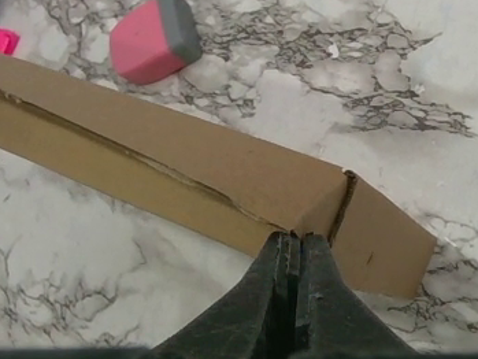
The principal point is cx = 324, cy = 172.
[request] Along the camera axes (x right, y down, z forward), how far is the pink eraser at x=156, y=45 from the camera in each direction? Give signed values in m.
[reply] (-0.097, -0.073, 0.345)
